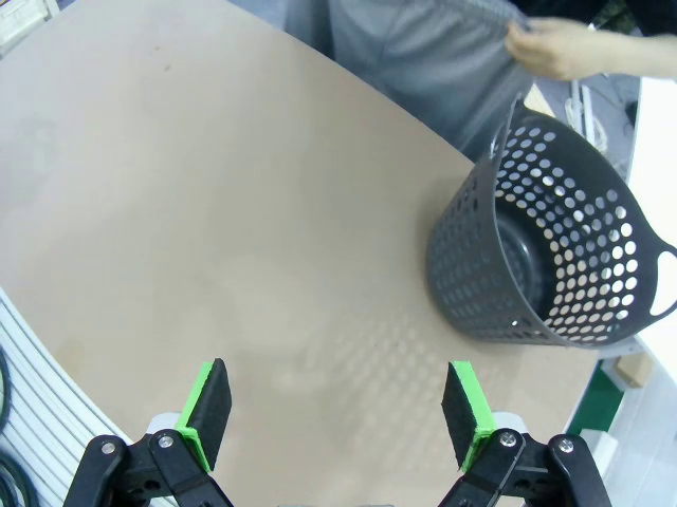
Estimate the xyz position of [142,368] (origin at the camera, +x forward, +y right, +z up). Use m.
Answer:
(0.392, -0.226, -0.120)

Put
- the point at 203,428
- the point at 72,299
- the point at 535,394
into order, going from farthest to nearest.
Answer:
the point at 535,394
the point at 72,299
the point at 203,428

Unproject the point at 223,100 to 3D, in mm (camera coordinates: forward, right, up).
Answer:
(505, -166, 236)

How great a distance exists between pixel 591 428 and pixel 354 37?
1610 mm

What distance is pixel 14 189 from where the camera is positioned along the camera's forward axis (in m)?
0.408

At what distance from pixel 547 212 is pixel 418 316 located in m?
0.231

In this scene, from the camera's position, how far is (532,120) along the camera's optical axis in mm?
354

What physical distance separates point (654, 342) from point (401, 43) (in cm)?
71.5

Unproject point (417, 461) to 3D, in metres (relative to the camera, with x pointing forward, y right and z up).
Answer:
(0.423, 0.097, -0.243)

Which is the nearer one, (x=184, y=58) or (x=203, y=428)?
(x=203, y=428)

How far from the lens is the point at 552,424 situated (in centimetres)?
46.7

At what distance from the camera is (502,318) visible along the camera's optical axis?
344 millimetres

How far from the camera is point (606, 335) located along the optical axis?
33.4cm

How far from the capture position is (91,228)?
421 mm

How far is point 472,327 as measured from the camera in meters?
0.430

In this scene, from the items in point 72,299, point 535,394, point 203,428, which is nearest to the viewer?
point 203,428

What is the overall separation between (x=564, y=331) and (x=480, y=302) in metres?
0.168

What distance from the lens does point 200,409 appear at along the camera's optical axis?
111 mm

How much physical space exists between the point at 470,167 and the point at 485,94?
0.379 feet

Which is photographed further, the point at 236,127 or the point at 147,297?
the point at 236,127

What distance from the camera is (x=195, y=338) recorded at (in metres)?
0.414

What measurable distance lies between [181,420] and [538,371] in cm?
51.9

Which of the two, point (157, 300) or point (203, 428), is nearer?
point (203, 428)
